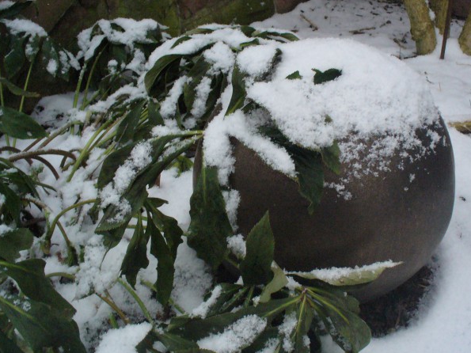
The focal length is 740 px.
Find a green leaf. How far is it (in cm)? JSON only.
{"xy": [347, 275], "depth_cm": 101.0}
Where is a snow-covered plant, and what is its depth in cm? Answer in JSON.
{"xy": [114, 55], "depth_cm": 162.2}
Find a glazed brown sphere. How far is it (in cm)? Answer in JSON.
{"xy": [358, 213], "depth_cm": 102.5}
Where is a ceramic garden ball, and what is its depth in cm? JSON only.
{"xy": [350, 131], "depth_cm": 103.2}
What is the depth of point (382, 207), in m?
1.029
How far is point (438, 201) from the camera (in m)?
1.082
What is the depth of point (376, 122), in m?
1.039
